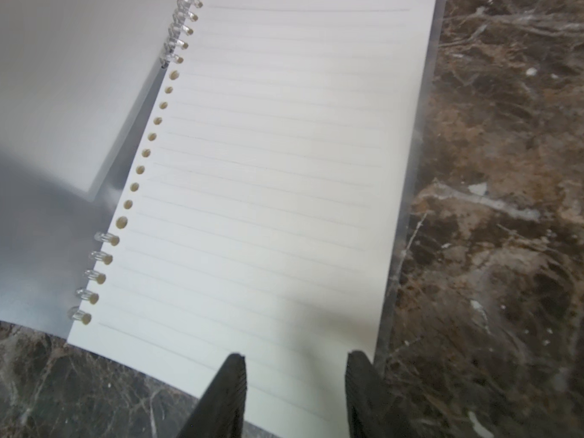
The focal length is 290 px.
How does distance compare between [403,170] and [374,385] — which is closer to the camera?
[374,385]

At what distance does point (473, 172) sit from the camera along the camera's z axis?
0.412ft

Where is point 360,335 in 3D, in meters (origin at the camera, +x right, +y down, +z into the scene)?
(0.029, 0.046, 0.124)

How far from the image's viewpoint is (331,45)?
0.152 m

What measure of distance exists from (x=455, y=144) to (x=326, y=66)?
0.075 m

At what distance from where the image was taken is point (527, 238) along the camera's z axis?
4.55 inches

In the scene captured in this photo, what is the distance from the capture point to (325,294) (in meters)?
0.130

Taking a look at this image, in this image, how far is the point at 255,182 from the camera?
147 millimetres

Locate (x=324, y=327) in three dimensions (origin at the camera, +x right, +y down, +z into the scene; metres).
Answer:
(0.014, 0.044, 0.128)

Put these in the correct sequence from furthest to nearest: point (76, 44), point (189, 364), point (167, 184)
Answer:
point (76, 44)
point (167, 184)
point (189, 364)

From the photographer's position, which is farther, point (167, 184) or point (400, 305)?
point (167, 184)

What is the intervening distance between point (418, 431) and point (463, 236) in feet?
0.242

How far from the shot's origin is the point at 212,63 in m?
0.169

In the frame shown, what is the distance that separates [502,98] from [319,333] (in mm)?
130

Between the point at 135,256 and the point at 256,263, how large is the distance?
70 mm

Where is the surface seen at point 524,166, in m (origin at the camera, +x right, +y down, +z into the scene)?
(0.099, -0.021, 0.121)

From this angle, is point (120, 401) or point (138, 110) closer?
point (120, 401)

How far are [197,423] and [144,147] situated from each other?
146 millimetres

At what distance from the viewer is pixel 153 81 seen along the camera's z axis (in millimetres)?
179

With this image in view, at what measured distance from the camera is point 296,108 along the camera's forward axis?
0.150 metres

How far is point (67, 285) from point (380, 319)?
170mm

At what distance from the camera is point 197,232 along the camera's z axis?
0.151 metres

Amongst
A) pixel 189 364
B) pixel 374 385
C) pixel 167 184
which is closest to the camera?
pixel 374 385
